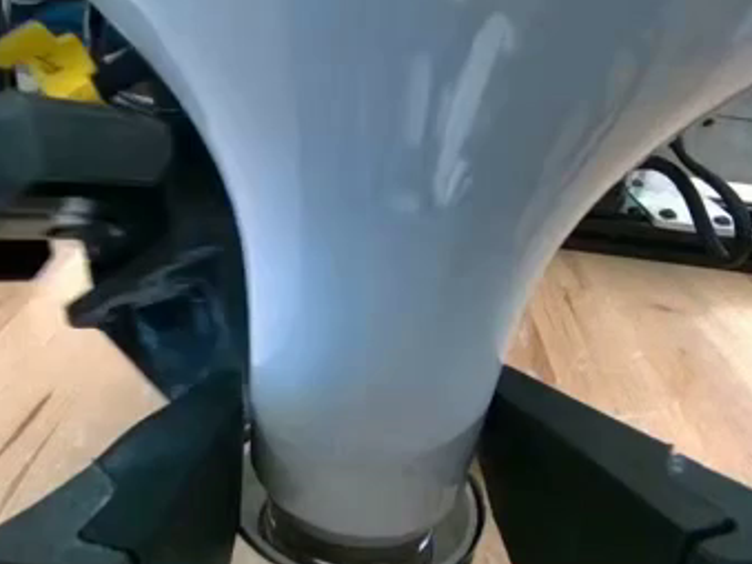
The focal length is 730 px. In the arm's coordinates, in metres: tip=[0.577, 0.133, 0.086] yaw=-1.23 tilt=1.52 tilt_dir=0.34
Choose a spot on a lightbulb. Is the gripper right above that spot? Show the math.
Lightbulb: at (364, 220)
Where the gripper would land: below the image
Error right in the image ≈ -0.007 m
Error up in the image ≈ -0.026 m (measured in the arm's xy plane; from this camera angle, the point appears above the landing spot)
Image right, in the arm's axes = (cos(yaw), sin(yaw)) = (cos(-1.23), sin(-1.23)) = (0.334, -0.942)
Image up, in the arm's axes = (-sin(yaw), cos(yaw)) = (0.942, 0.334)
Move = error right × image right + error up × image up = -0.007 × (0.334, -0.942) + (-0.026) × (0.942, 0.334) = (-0.027, -0.002) m
Goal = tip + move = (0.577, 0.133) + (-0.027, -0.002) = (0.550, 0.131) m
Length of the move = √((-0.027)² + (-0.002)²) = 0.027 m
Lined up (within 0.02 m)? 0.027 ≥ 0.02, so no
